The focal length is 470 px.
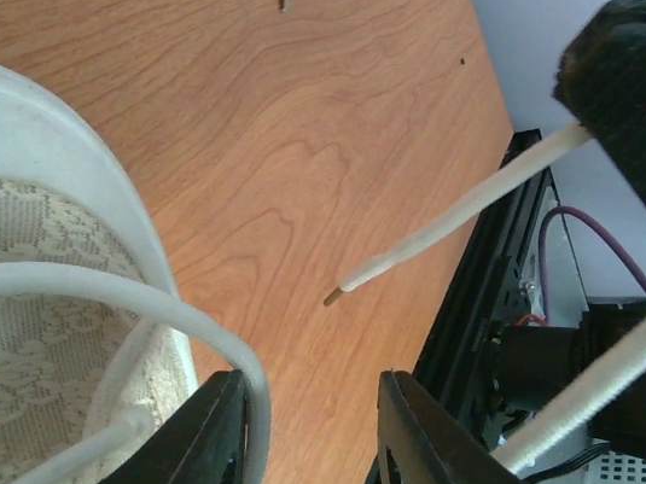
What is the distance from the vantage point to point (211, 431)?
0.227 feet

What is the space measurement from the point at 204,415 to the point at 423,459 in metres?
0.033

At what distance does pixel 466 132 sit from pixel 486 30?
19.1 centimetres

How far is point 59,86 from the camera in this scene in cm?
14.5

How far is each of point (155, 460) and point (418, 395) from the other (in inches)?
1.67

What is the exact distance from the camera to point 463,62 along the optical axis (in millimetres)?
407

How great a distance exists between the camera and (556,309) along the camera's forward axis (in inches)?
21.33

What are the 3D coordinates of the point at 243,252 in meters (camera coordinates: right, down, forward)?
(-0.034, 0.005, 0.199)

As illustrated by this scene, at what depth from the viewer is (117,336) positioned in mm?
115

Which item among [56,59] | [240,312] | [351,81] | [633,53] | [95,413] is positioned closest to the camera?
[633,53]

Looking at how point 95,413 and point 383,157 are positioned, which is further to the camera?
point 383,157

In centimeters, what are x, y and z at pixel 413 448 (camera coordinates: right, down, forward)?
(1.3, 2.9, 6.7)

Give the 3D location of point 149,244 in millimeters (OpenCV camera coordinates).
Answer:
(-43, 1, 116)

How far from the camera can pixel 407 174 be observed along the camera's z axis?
31.4 centimetres

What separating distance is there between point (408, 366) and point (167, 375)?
0.669ft

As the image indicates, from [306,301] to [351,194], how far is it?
2.76 inches

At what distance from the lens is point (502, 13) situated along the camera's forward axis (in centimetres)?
49.7

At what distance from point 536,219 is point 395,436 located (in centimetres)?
49.2

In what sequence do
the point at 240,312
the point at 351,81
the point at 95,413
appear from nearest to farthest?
the point at 95,413, the point at 240,312, the point at 351,81

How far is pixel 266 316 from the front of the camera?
20.6 centimetres

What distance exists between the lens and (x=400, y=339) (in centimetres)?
28.9

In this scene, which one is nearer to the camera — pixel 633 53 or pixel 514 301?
pixel 633 53

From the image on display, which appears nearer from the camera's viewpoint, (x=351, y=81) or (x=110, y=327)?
(x=110, y=327)
